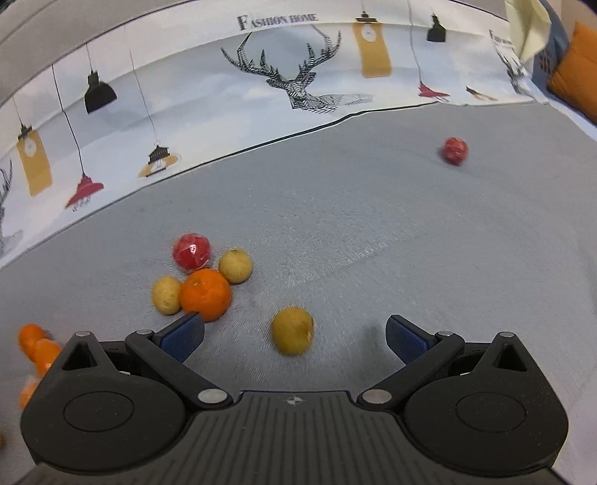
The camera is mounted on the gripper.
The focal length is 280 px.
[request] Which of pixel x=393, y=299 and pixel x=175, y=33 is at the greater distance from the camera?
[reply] pixel x=175, y=33
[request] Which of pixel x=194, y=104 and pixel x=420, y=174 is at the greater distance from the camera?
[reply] pixel x=194, y=104
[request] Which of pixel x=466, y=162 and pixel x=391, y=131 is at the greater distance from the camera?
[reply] pixel x=391, y=131
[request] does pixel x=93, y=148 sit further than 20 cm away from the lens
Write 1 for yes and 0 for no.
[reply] 1
